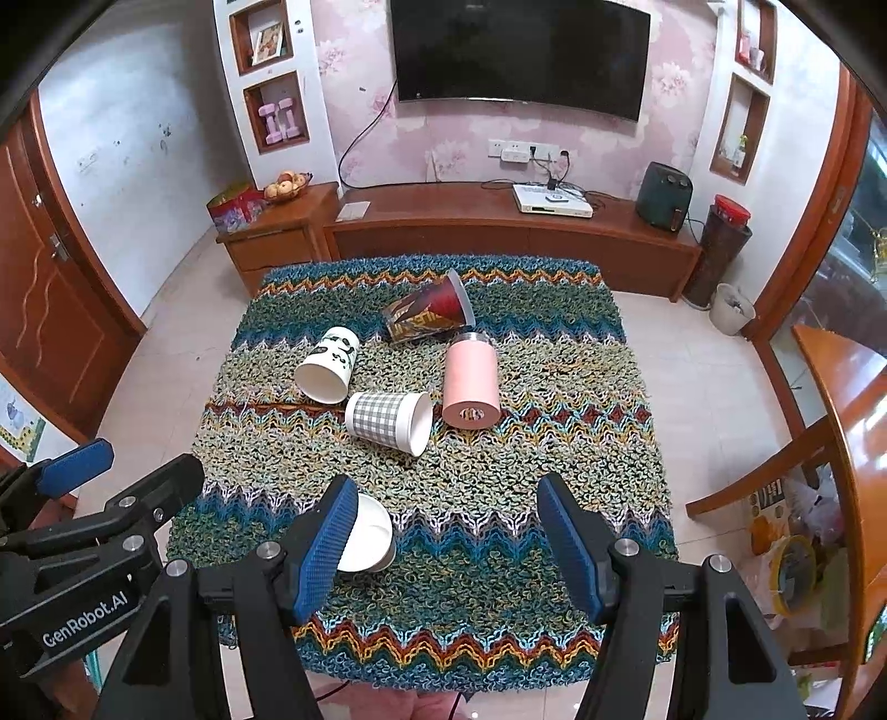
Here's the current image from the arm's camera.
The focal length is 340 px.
- Is the zigzag knitted cloth nearer the camera than the panda-print cup, or is it the reverse?
- the zigzag knitted cloth
- How long is it, the panda-print cup?
- 10.1 centimetres
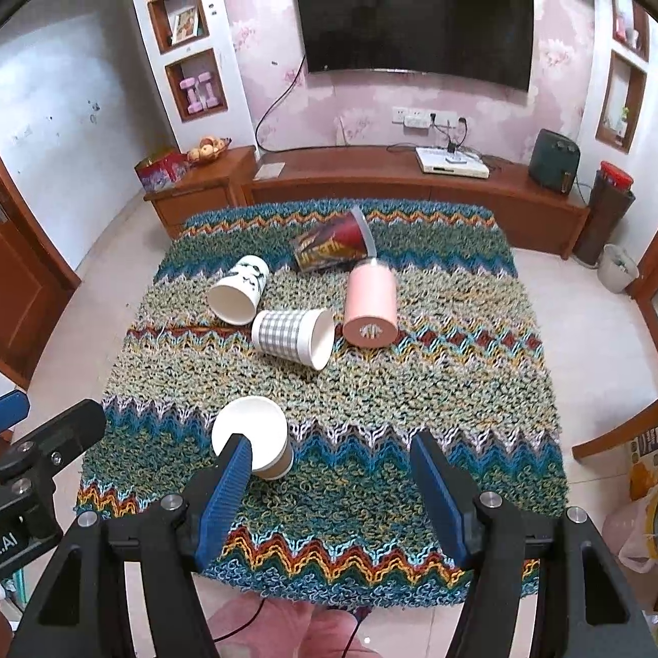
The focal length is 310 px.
- Is the pink cup near (371, 304) nearer the camera than the zigzag knitted cloth, or is it the reverse?
- the zigzag knitted cloth
- How long is it, the pink cup near (371, 304)?
- 11.7 centimetres
